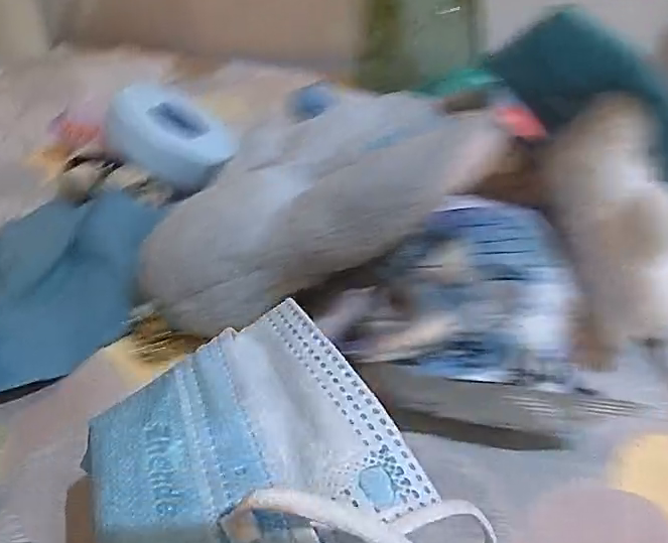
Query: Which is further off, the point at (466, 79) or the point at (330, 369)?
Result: The point at (466, 79)
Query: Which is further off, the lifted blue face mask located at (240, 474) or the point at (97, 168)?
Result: The point at (97, 168)
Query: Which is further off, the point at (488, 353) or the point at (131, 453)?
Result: The point at (488, 353)
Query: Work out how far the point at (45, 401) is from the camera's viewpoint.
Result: 20.0 cm
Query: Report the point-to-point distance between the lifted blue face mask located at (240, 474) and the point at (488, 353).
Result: 9.9 cm
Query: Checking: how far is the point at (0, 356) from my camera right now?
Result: 20.6 cm
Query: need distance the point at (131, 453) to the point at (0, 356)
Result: 12.8 cm
